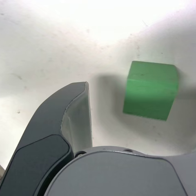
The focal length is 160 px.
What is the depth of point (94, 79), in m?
0.19
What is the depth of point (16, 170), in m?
0.06
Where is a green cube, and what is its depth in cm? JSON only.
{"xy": [151, 89], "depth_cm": 13.6}
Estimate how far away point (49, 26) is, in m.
0.17
